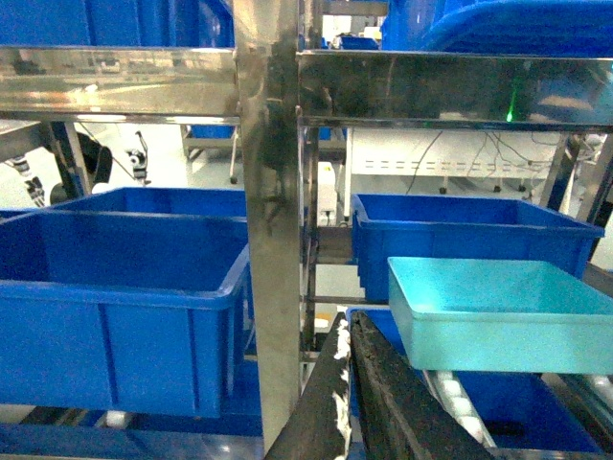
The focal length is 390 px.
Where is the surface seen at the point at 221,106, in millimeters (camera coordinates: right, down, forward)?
(-56, -81, 237)

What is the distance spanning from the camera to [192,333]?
0.43 metres

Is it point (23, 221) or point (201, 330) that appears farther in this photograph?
point (23, 221)

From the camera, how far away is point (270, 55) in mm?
222

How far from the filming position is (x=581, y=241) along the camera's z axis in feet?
2.50

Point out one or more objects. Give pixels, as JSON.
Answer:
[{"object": "turquoise bin", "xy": [499, 316]}]

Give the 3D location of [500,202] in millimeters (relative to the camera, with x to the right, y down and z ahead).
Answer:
(514, -95, 1050)

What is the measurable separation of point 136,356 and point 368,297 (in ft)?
1.60

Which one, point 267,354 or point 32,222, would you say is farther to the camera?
point 32,222

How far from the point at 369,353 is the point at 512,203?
111.0 centimetres

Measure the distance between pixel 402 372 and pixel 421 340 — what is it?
1.684ft

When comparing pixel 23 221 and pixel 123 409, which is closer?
pixel 123 409

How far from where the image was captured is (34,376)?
45.5cm

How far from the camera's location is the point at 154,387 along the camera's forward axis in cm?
45.4

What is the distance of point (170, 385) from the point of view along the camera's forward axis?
451mm

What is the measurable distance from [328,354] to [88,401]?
0.50 meters

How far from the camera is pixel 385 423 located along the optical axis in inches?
2.78

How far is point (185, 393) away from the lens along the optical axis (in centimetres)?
45.4
